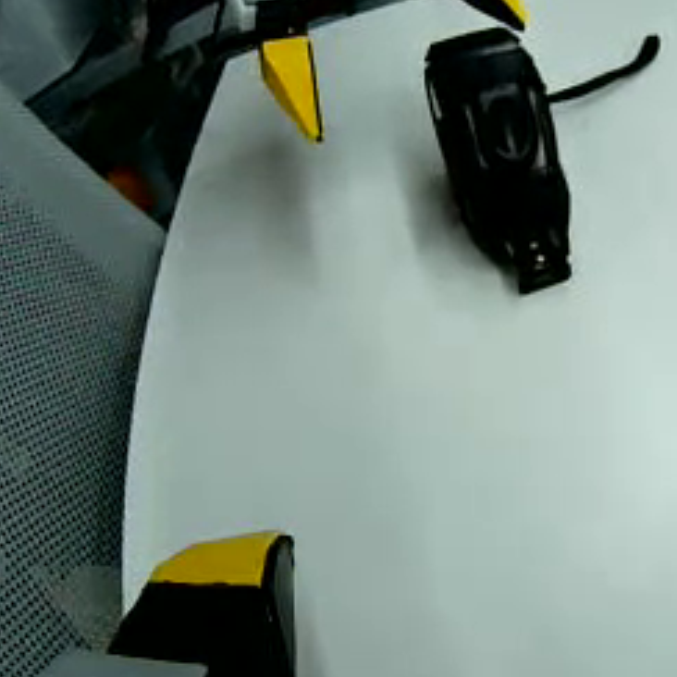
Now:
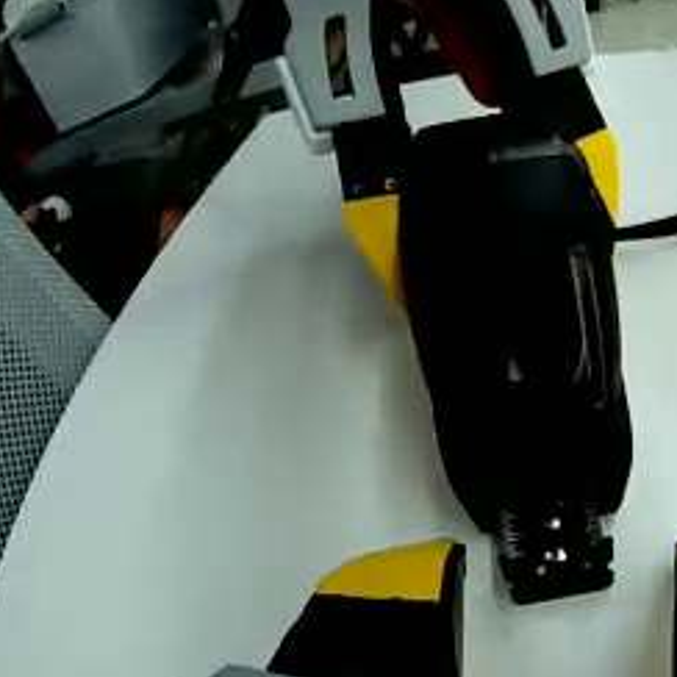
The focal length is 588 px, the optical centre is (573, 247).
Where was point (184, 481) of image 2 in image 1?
[280, 302]
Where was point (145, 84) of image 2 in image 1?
[72, 58]
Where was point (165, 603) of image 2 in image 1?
[291, 374]
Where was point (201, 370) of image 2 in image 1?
[263, 238]
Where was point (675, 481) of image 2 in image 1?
[596, 232]
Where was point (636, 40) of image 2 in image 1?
out of view
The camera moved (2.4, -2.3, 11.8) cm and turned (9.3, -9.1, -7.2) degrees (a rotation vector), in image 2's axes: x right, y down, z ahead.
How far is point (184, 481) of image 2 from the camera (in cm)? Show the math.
Match in image 1: (280, 302)
Lens distortion: too large to triangulate
Depth ~ 15.1 cm
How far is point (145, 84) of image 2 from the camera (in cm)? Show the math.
Match in image 1: (72, 58)
Lens distortion: too large to triangulate
Depth ~ 90.9 cm
